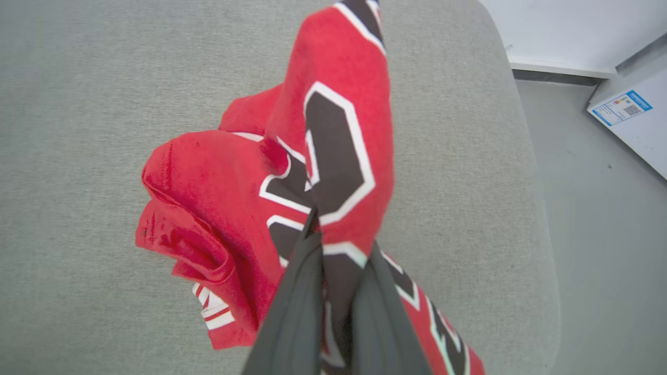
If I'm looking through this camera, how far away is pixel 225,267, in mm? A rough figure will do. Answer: 148
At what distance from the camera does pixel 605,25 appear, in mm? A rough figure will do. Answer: 534
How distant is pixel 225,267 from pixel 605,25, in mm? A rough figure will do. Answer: 876
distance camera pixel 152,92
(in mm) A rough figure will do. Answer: 246
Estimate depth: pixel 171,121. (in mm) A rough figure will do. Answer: 238
